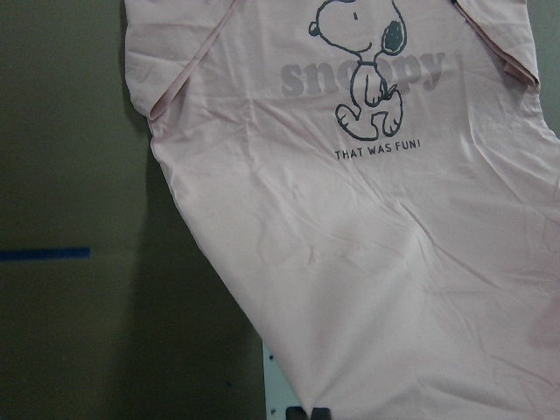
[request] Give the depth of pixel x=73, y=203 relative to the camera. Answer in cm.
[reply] 40.1 cm
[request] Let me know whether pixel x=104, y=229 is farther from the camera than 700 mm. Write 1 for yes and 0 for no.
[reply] 0
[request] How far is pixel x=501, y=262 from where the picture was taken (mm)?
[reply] 437 mm
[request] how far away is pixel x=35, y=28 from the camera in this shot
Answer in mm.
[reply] 385 mm
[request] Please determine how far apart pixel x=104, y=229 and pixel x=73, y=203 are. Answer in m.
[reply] 0.039 m
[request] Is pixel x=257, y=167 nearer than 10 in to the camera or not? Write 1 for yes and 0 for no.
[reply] 0
